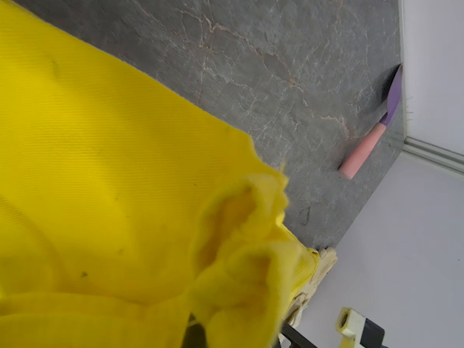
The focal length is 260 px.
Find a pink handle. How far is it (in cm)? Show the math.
Location: (353, 162)
Edges: (343, 176), (382, 123)
Span in pixels = √((382 − 343)² + (176 − 123)²) = 66 px
Real span ≈ 10.4 cm
Distance from the camera = focal length × real span ÷ span in pixels = 260 × 10.4 ÷ 66 = 41.0 cm
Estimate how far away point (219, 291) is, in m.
0.081
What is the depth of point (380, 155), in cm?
56.4
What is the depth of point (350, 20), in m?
0.319
